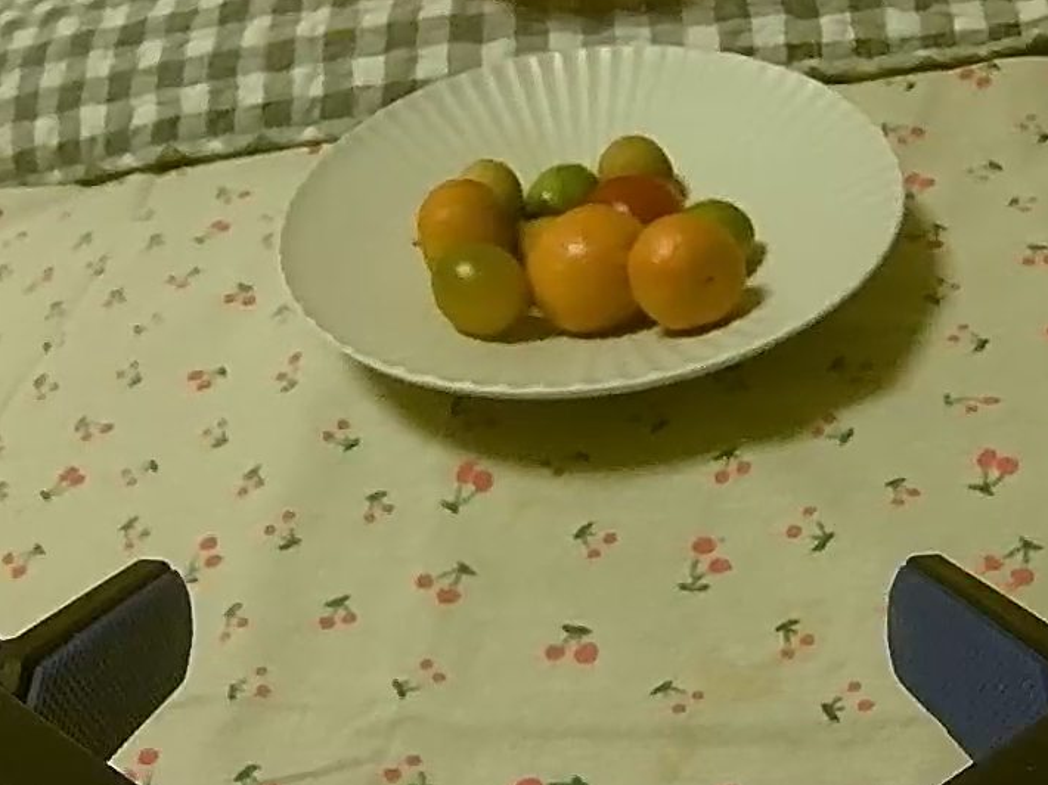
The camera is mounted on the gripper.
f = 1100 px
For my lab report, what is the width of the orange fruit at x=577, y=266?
~3.2 centimeters.
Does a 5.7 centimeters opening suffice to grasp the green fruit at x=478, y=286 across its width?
Yes.
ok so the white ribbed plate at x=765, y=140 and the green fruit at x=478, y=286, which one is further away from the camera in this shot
The white ribbed plate.
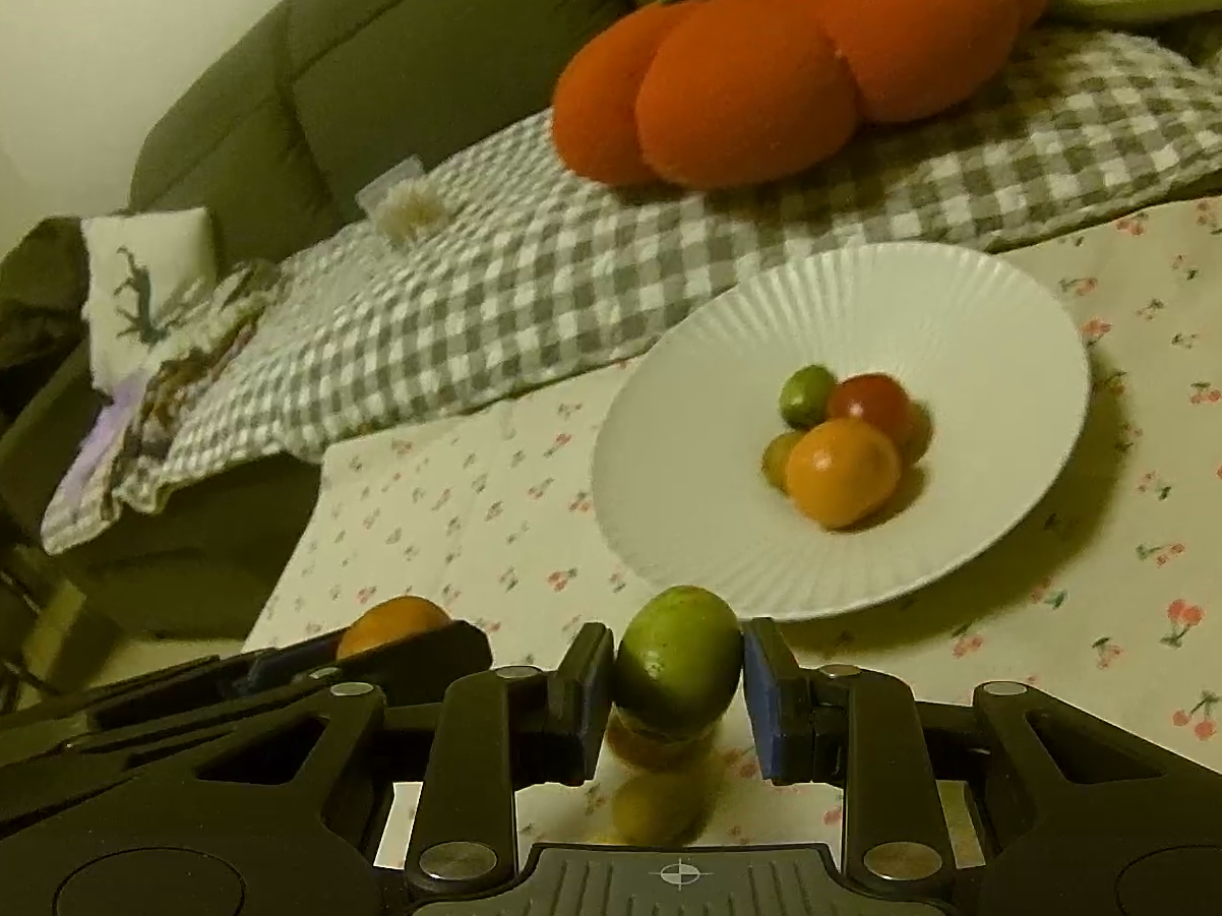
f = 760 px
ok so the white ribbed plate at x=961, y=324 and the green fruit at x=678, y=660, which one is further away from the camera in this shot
The white ribbed plate.
